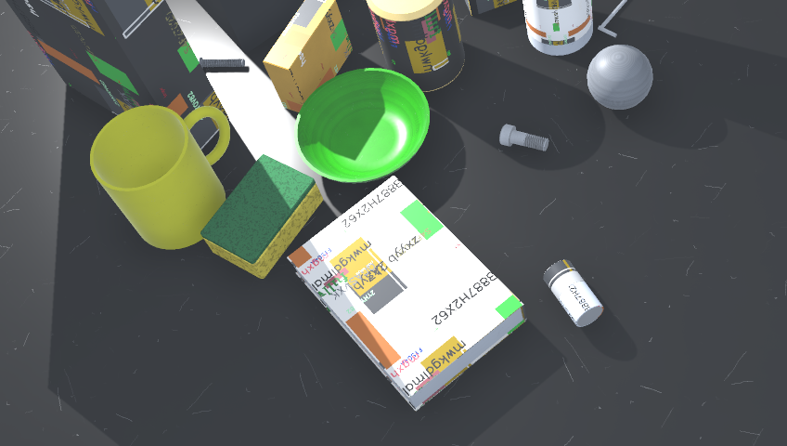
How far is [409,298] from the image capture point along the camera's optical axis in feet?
3.022

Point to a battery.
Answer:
[573,293]

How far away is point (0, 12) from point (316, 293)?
53.6 cm

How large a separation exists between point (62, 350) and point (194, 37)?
1.158ft

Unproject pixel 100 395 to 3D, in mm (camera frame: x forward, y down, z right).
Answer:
(966, 147, -250)

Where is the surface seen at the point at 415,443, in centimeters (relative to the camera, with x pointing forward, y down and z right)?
(88.8, 17.3, 1.7)

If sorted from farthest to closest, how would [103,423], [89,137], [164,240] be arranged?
[89,137]
[164,240]
[103,423]

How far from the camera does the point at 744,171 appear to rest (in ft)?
3.130

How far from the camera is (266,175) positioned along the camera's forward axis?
1.006 m

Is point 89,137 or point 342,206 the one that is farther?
point 89,137

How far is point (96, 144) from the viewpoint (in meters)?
0.977

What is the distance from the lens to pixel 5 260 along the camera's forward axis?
1.059m

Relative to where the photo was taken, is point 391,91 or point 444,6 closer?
point 444,6

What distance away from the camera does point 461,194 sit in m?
0.997

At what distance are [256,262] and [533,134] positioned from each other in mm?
272

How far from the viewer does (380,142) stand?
103.8 cm

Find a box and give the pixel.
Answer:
(308, 52)

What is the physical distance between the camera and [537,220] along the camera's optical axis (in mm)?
969

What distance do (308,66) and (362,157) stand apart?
9.8 cm
